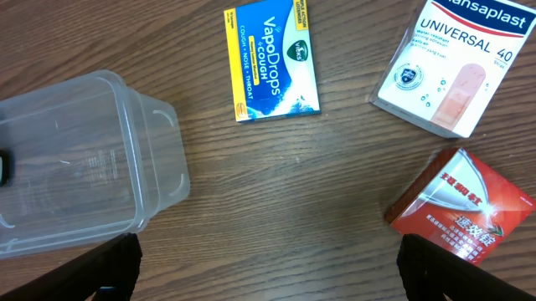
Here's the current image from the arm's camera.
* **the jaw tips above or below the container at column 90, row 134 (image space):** Below.
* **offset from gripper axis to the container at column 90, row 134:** Left 22 centimetres, down 5 centimetres.
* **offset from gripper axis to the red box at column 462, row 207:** Right 16 centimetres, down 6 centimetres.
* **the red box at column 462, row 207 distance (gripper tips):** 20 centimetres.
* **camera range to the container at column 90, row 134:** 33 centimetres.
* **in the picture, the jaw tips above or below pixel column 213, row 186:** Below.
